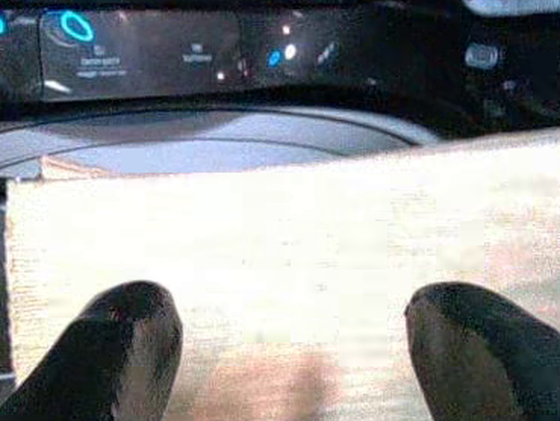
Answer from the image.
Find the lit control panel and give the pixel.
column 152, row 32
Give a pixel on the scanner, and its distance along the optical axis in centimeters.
Scanner not visible.
